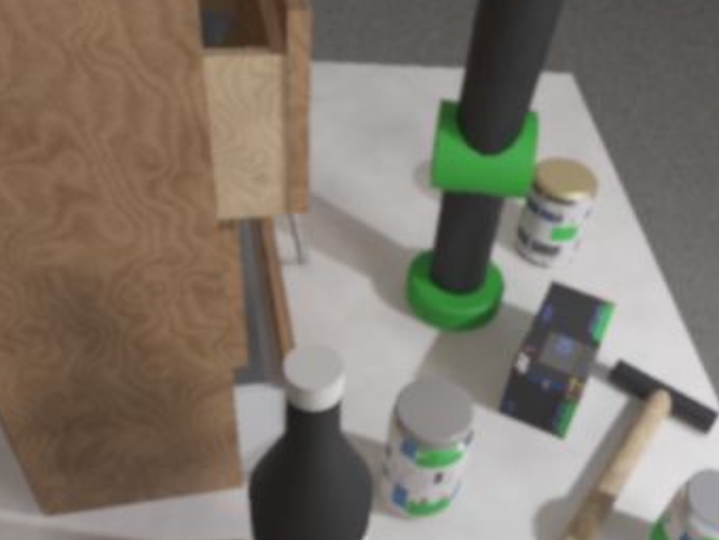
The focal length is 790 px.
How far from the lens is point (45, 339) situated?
51.4cm

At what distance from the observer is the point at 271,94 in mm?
437

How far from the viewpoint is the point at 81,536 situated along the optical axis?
2.101 feet

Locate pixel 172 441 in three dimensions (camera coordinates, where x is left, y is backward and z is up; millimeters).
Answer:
(144, -613, -133)

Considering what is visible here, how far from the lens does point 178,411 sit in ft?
1.935

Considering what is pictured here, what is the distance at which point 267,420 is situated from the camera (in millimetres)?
640

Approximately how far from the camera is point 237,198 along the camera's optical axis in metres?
0.481

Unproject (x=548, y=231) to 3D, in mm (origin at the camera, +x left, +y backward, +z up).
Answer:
(-212, -865, 42)

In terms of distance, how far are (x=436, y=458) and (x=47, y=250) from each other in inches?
12.23

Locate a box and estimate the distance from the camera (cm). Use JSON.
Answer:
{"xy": [557, 358], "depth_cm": 70.7}

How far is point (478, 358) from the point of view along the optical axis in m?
0.799

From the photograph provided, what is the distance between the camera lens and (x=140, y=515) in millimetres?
656
